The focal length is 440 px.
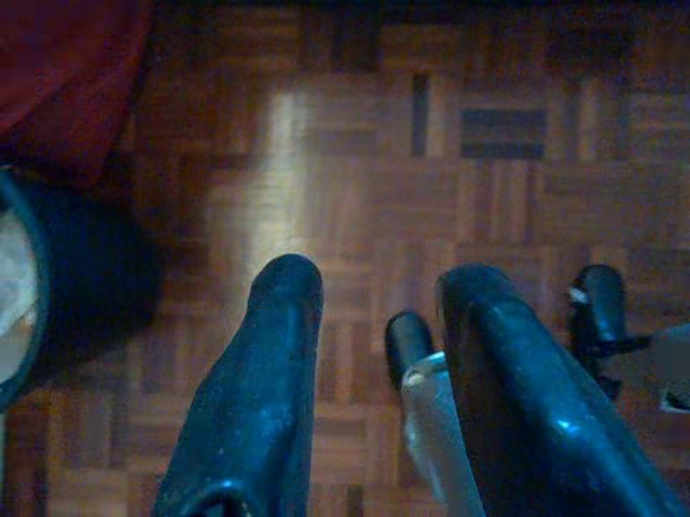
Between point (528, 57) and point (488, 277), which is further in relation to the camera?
point (528, 57)

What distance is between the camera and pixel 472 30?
0.64 meters

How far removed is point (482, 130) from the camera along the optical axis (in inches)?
25.42

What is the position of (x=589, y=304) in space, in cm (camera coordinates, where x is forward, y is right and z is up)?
(60.9, 33.7, -5.9)

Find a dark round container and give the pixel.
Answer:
[32,290]

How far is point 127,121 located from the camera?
2.217 feet

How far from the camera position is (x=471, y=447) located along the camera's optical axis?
0.263ft

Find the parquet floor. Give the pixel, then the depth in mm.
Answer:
[377, 194], 663 mm

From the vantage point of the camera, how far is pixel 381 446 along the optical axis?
0.67m

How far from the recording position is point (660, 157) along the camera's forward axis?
629 mm

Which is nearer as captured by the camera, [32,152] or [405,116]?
[32,152]

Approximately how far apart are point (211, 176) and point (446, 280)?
643 mm

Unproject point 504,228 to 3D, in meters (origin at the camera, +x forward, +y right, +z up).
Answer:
(0.641, 0.229, 0.049)

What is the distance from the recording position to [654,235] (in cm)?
63.2

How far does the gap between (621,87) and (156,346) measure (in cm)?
80.9

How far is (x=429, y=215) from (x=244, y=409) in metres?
0.62

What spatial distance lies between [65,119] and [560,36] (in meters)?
0.70

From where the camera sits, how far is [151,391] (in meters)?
0.70
